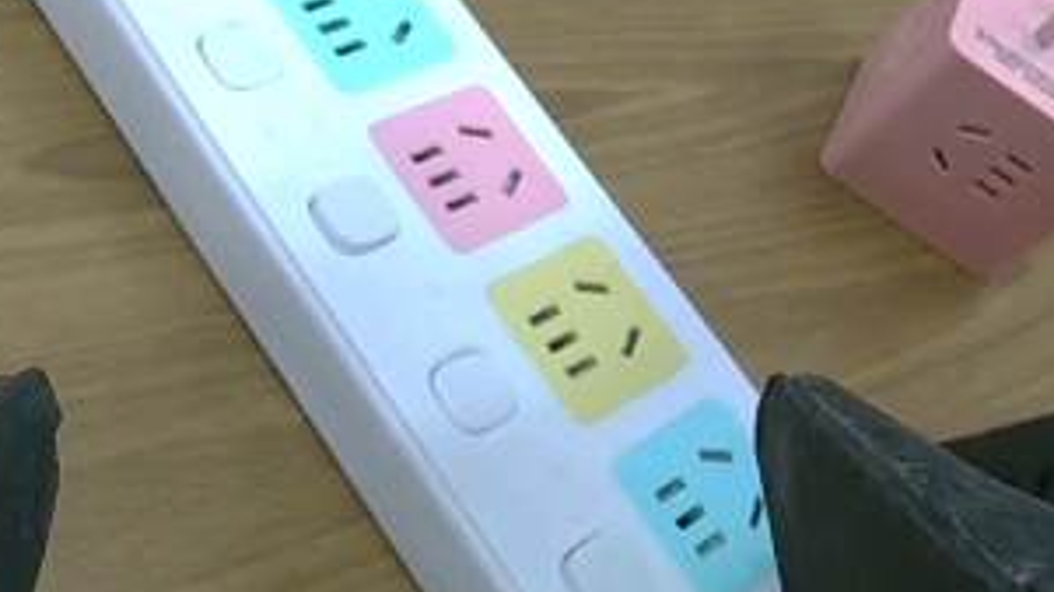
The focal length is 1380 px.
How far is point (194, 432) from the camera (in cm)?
26.3
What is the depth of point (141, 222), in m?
0.28
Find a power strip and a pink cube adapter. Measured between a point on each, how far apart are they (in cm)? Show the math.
Power strip: pixel (534, 408), depth ≈ 26.0 cm
Pink cube adapter: pixel (999, 110), depth ≈ 33.5 cm
Difference in the image plane ≈ 13.4 cm
Depth difference = 33.5 − 26.0 = 7.5 cm
Distance = √(difference in the image plane² + depth difference²) = √(13.4² + 7.5²) = 15.4 cm
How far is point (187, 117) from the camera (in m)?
0.27
